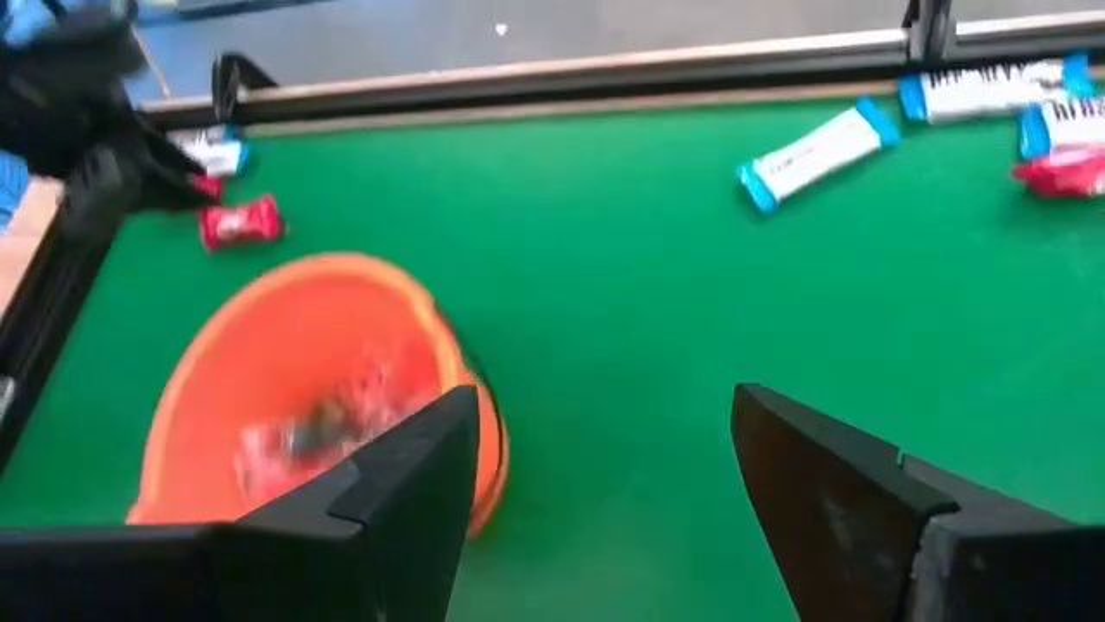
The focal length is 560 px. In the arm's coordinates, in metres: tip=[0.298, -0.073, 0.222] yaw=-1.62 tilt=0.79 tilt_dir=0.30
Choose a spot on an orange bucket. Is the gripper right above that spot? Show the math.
Orange bucket: pixel (311, 389)
Where the gripper would land: (718, 488)
Offset right in the image ~ -0.222 m
Offset up in the image ~ 0.054 m
Image right, in the arm's axes = (cos(yaw), sin(yaw)) = (cos(-1.62), sin(-1.62)) = (-0.049, -0.999)
Image up, in the arm's axes = (-sin(yaw), cos(yaw)) = (0.999, -0.049)
Move = offset right * image right + offset up * image up = -0.222 * (-0.049, -0.999) + 0.054 * (0.999, -0.049) = (0.065, 0.219) m
Target = tip + move = (0.298, -0.073) + (0.065, 0.219) = (0.363, 0.146) m
Length of the move = sqrt(0.065**2 + 0.219**2) = 0.228 m
Lined up (within 0.02 m)? 0.228 >= 0.02, so no
